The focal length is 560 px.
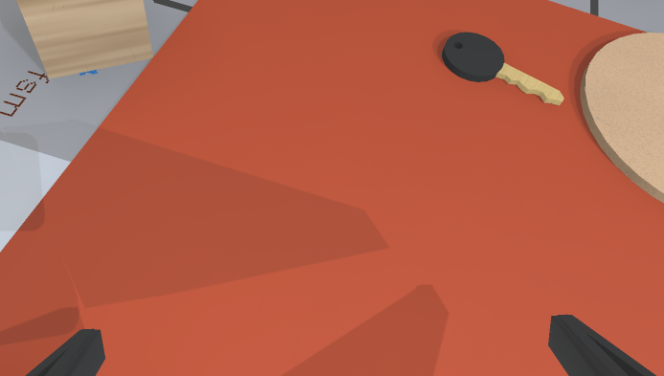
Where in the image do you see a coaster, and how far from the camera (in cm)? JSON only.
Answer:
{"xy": [657, 116], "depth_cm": 22.6}

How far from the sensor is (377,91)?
21.8cm

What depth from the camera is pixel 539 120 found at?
0.22 m

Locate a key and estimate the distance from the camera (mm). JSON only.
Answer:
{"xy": [490, 64], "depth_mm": 230}

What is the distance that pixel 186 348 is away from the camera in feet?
0.51

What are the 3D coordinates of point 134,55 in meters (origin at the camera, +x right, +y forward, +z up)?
(-0.075, 0.208, 0.050)

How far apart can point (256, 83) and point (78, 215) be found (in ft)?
0.27

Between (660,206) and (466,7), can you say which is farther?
(466,7)

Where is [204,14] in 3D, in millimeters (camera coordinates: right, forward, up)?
(-53, 228, 72)

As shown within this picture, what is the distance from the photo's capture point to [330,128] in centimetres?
20.5

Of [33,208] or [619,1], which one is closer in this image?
[33,208]

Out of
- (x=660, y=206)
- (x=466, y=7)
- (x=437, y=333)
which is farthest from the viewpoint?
(x=466, y=7)

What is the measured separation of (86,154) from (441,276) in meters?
0.12

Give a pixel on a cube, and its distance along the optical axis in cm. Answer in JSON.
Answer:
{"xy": [81, 9], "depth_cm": 18.3}

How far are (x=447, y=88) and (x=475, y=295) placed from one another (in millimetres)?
87

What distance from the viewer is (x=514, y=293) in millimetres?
180

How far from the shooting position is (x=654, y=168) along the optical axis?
0.21m

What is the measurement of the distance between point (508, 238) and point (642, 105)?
0.09 meters

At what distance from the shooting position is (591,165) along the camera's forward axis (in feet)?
0.70

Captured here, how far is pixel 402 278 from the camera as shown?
17.7 centimetres
